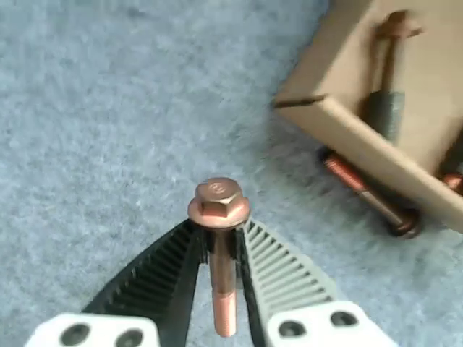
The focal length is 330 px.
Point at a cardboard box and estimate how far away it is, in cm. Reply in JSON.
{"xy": [320, 97], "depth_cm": 12.6}
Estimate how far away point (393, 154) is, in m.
0.135
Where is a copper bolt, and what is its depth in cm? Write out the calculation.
Location: (402, 220)
Endpoints: (328, 168), (418, 232)
Apparent size = √((418 - 328)² + (232 - 168)²) = 110 px
Actual size ≈ 6.5 cm
Distance from the camera = focal length × actual size / apparent size = 330 × 6.5 / 110 = 19.5 cm
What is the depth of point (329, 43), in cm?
14.0
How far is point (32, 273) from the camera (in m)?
0.168
